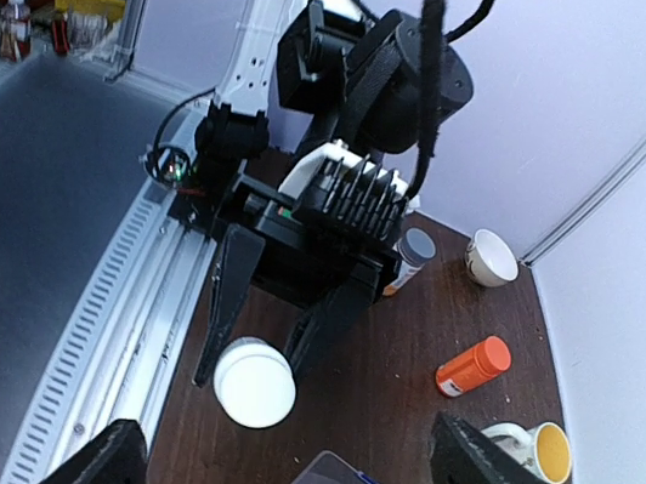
Q: lateral offset of the small white cap @ (255, 389) from the end effector's fingertips. A rough figure will do. Left: 11 millimeters.
In this picture, how far from the camera is the small white cap @ (255, 389)? A rough figure will do. 145 millimeters.
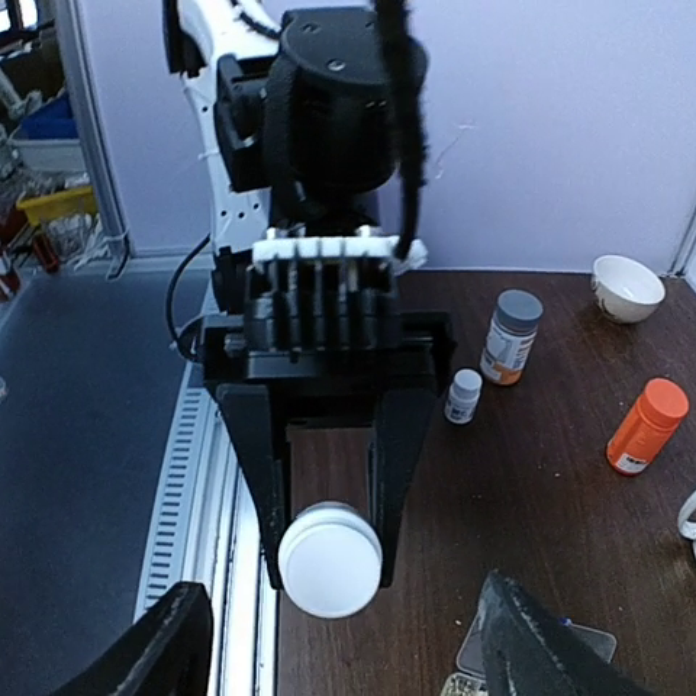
Q: lateral offset of the orange bottle @ (657, 413) from the end effector's fingertips. A rough figure will do. Right: 308 millimeters.
In this picture, how far from the camera is the orange bottle @ (657, 413)? A rough figure will do. 405 millimeters.
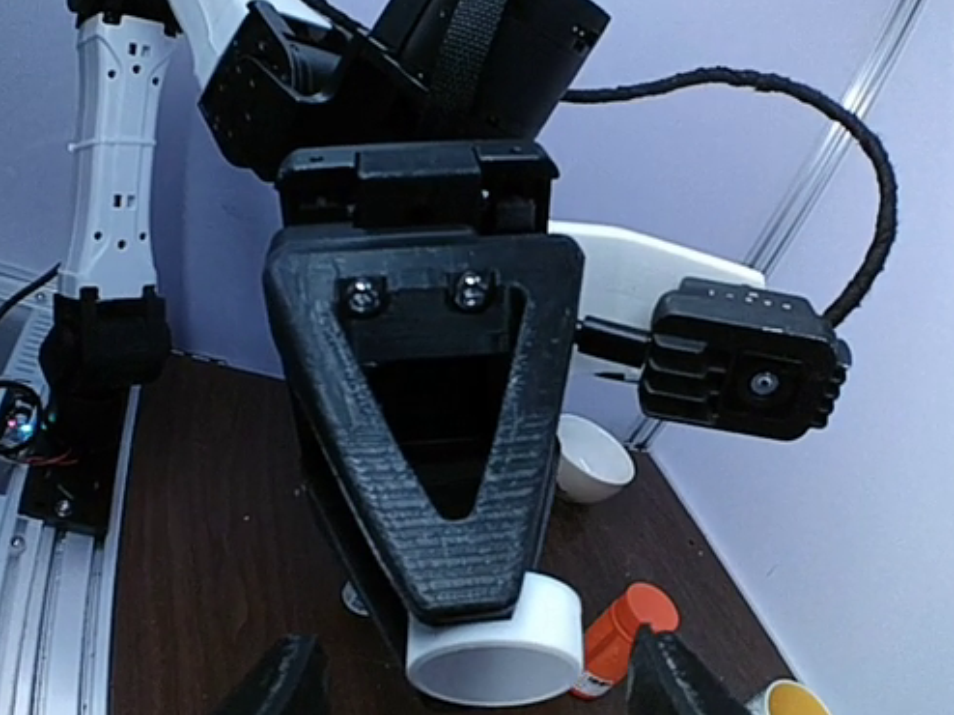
Q: lateral offset of the orange bottle @ (644, 605) from the end effector's fingertips. A rough figure will do. Right: 136 millimeters.
In this picture, how far from the camera is the orange bottle @ (644, 605)? A rough figure will do. 467 millimeters.
